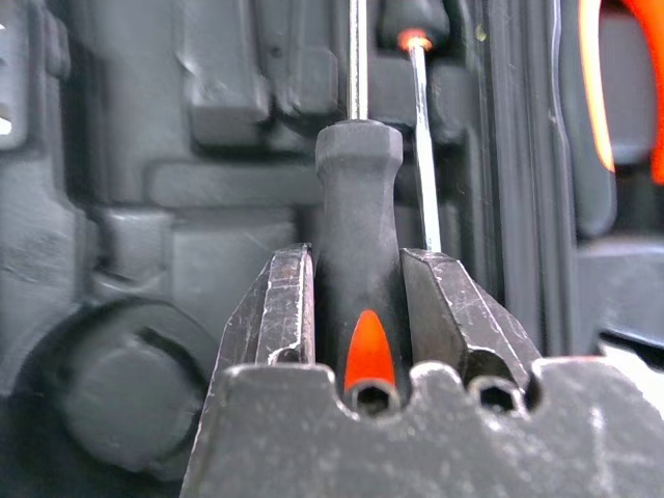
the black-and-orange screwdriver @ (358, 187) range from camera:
0.091 m.
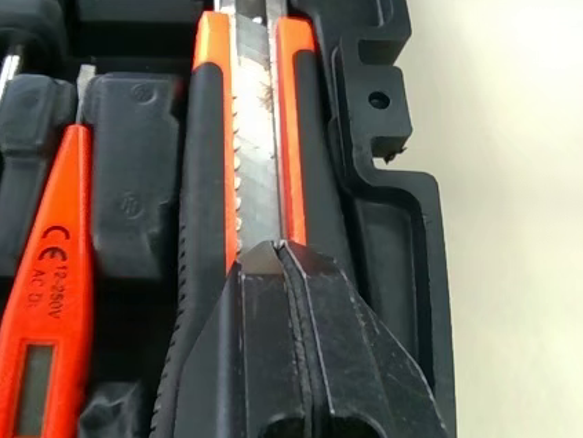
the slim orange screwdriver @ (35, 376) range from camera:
0.097 m.
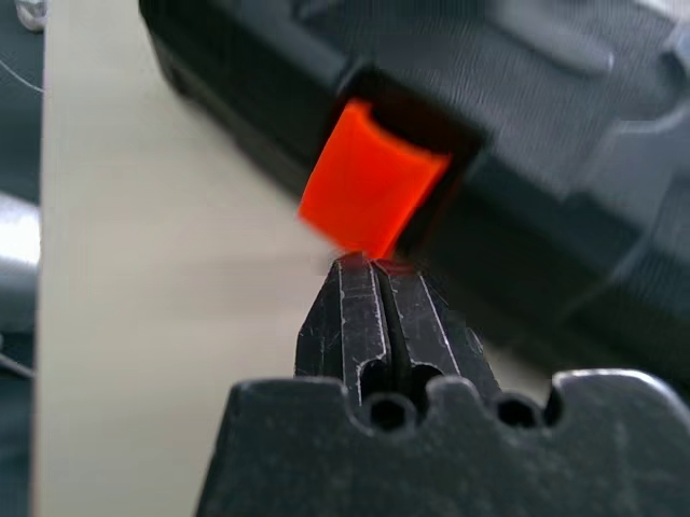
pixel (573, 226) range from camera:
0.094 m.
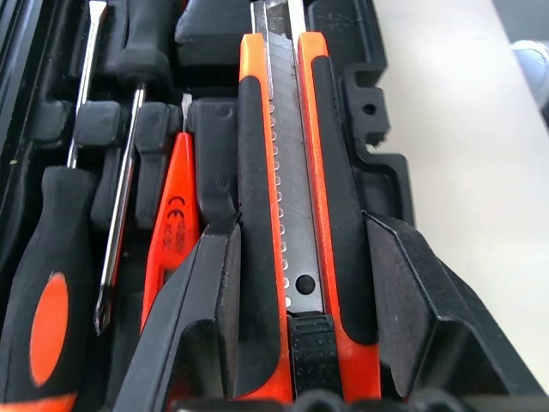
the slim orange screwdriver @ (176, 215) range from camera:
0.114 m.
